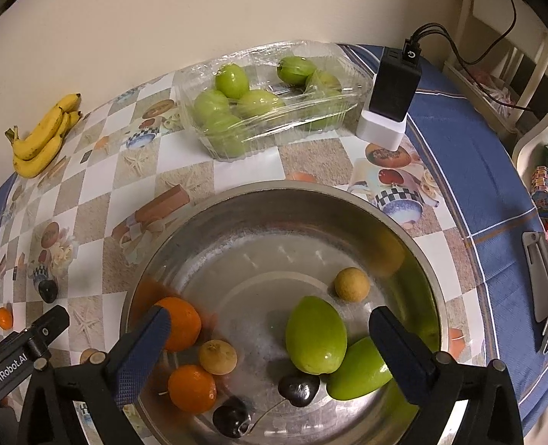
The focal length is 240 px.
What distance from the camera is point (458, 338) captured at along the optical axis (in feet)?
0.440

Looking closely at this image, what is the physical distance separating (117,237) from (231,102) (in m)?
0.182

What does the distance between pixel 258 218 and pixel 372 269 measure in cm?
9.6

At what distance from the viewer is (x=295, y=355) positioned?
0.124 metres

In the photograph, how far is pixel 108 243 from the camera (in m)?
0.200

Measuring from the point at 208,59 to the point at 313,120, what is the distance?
27.8cm

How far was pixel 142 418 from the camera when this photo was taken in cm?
10.3

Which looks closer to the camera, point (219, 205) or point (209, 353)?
point (209, 353)

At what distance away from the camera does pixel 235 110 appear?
0.689 feet

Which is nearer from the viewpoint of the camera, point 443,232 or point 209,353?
point 209,353

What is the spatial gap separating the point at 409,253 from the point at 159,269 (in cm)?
18.2

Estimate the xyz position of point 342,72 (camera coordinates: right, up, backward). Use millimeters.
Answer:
(80, 177, -225)

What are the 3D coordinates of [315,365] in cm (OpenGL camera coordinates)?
(2.5, -8.3, -11.7)

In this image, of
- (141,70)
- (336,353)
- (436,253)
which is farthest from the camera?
(141,70)

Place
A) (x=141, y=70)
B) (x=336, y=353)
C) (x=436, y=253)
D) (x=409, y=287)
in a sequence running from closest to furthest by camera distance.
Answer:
(x=336, y=353) < (x=409, y=287) < (x=436, y=253) < (x=141, y=70)

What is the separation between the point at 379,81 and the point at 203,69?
0.194 m

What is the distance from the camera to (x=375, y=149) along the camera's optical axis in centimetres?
22.1

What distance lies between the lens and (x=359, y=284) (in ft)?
0.486

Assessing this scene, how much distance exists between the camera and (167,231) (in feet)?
0.534

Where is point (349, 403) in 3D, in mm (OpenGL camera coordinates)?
(57, -132, -128)

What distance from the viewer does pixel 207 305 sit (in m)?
0.168

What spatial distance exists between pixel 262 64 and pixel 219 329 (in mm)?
288

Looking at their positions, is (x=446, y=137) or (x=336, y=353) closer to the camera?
(x=336, y=353)
